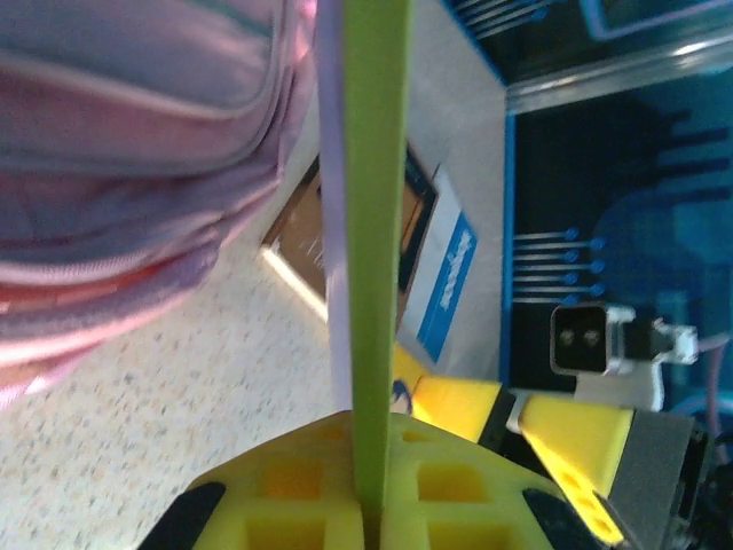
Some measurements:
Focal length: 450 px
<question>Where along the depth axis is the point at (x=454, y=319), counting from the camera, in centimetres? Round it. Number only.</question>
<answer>57</answer>
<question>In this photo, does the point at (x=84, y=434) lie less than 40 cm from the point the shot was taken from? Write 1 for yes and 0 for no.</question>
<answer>1</answer>
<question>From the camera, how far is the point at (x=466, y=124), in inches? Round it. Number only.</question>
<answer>24</answer>
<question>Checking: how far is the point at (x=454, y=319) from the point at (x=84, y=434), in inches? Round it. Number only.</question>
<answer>17</answer>
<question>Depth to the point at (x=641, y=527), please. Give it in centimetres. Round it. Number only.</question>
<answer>16</answer>
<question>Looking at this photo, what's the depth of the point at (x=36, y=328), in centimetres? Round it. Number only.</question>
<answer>15</answer>
